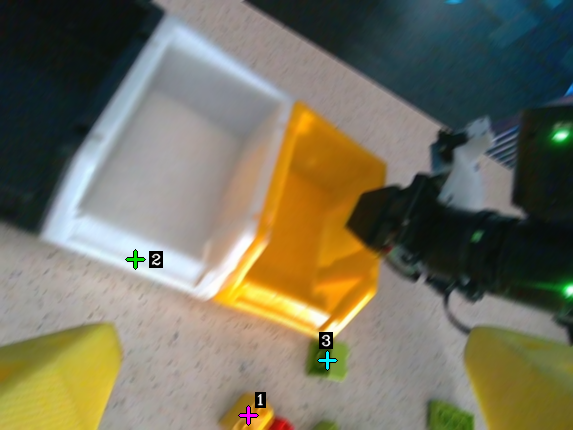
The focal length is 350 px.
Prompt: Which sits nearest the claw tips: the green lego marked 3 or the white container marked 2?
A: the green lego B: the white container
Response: B: the white container

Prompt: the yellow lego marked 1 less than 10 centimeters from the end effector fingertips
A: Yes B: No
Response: B: No

